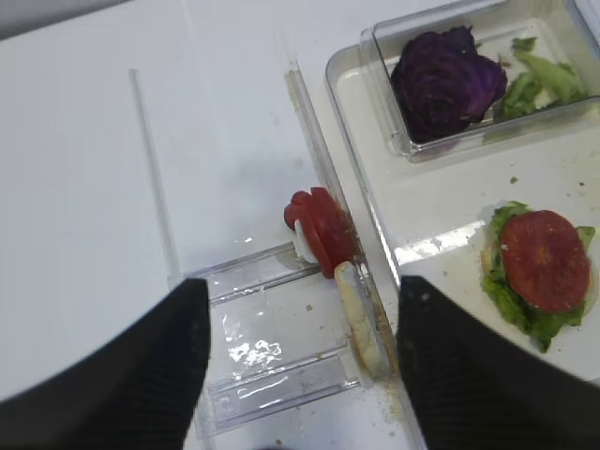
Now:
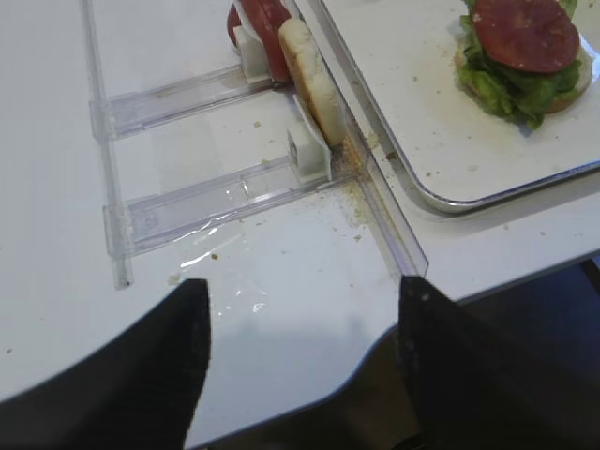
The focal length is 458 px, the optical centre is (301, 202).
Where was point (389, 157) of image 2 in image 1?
hidden
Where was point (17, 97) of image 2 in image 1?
[103, 262]
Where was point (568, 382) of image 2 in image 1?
on the gripper
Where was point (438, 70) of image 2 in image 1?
[466, 266]
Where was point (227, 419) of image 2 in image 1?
out of view
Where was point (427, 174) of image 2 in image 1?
hidden
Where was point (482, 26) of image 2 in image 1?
[508, 257]
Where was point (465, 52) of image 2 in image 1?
[491, 272]
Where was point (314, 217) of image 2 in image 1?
[357, 410]
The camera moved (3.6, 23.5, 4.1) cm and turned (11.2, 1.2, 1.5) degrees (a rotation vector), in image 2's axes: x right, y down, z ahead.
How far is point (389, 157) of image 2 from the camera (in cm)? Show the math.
In image 1: hidden, so can't triangulate
Estimated depth ≈ 32.4 cm
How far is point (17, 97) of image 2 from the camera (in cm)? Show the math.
In image 1: (103, 262)
Lens distortion: small
Corrected for the turn = (103, 262) rotated by (-11.2, -1.2, -1.5) degrees = (85, 363)
Disparity in y = 363 - 97 = 266 px
Pixels from centre = 363 - 202 = 161 px
Depth = (focal length · move down - pixels from centre · move ahead) / disparity = (458 · 23.5 - 161 · 4.1) / 266 = (10763 - 660.1) / 266 = 10102.9 / 266 = 38.0 cm
